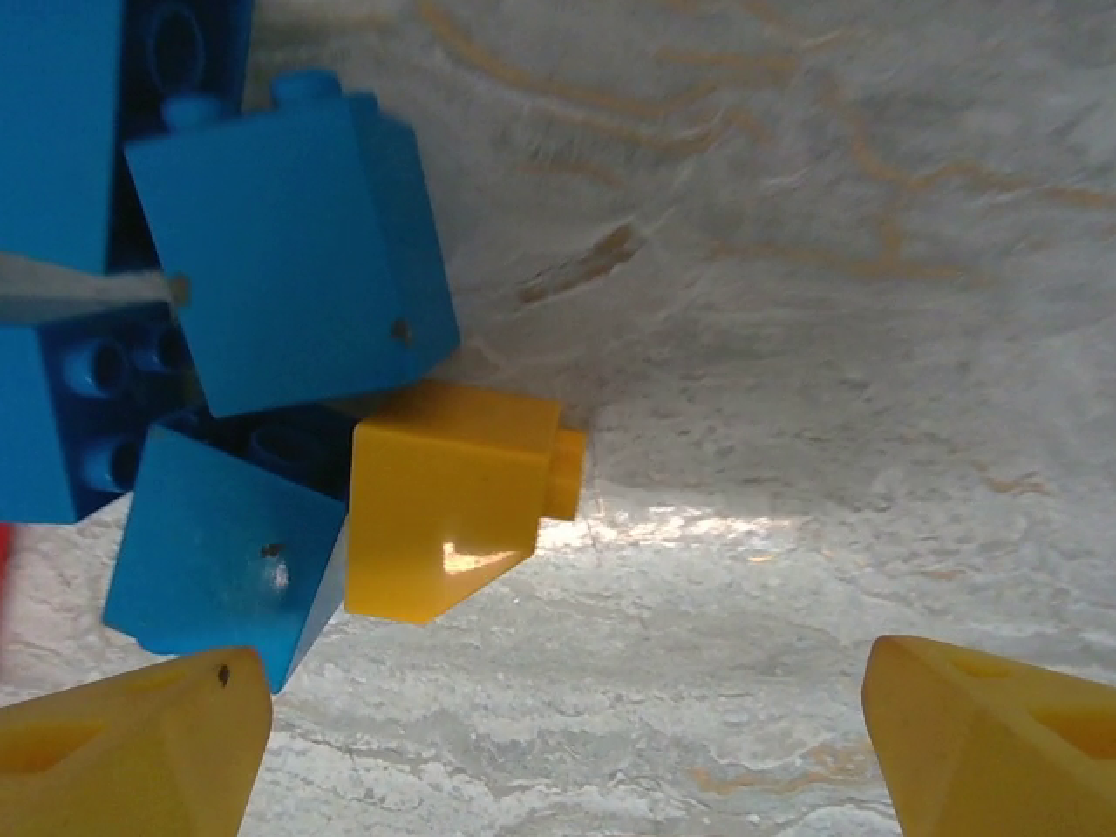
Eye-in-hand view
Prompt: After rotating the image 360 degrees, does the blue lego at x=292, y=217 appear to the left of the blue brick at x=91, y=370?
Response: no

Prompt: A vertical line sweeps across the photo from left to right. Which does it reach last, the blue lego at x=292, y=217 or the blue brick at x=91, y=370?
Response: the blue lego

Prompt: Suppose the image is mirrored top-to-bottom; is the yellow-orange lego at x=459, y=466 then positioned higher in it than the blue lego at x=292, y=217?
Response: yes

Prompt: Cutting away the image from the top down, is the blue lego at x=292, y=217 gone before the yellow-orange lego at x=459, y=466?
Response: yes

